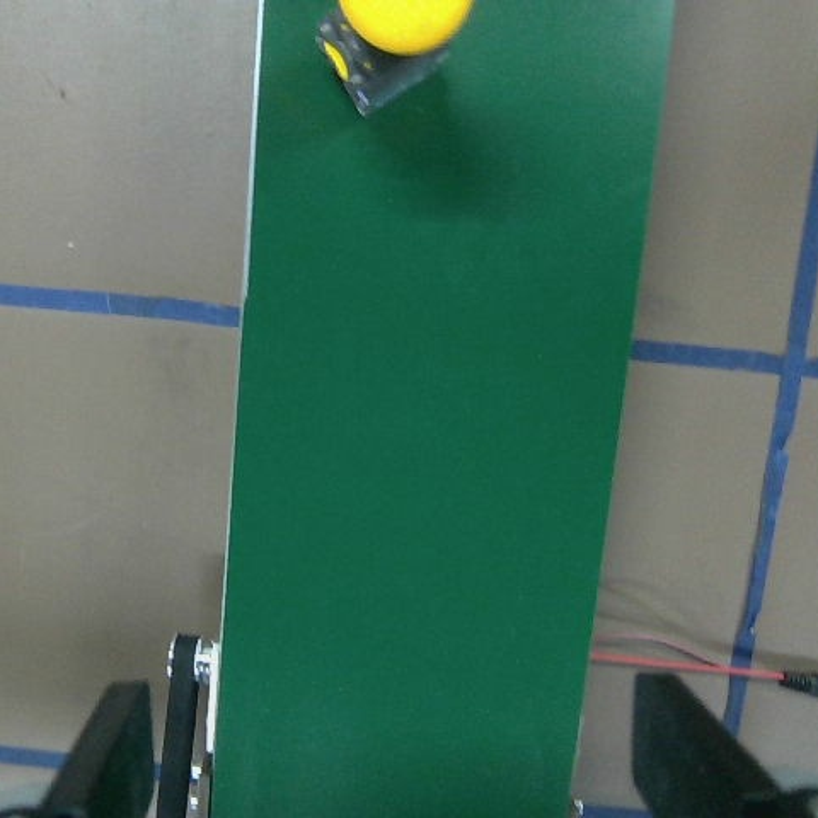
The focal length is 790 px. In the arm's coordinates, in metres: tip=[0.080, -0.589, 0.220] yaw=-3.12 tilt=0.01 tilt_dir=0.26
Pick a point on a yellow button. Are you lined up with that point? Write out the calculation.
Yellow button: at (403, 26)
Going straight down, the gripper lands at: (364, 510)
Error right in the image ≈ 0.008 m
Error up in the image ≈ 0.146 m
Image right, in the arm's axes = (cos(yaw), sin(yaw)) = (cos(-3.12), sin(-3.12)) = (-1.000, -0.022)
Image up, in the arm's axes = (-sin(yaw), cos(yaw)) = (0.022, -1.000)
Move = error right × image right + error up × image up = 0.008 × (-1.000, -0.022) + 0.146 × (0.022, -1.000) = (-0.005, -0.146) m
New position = tip + move = (0.080, -0.589) + (-0.005, -0.146) = (0.075, -0.735) m
Distance to move = √((-0.005)² + (-0.146)²) = 0.146 m
Lined up (within 0.02 m)? 0.146 ≥ 0.02, so no
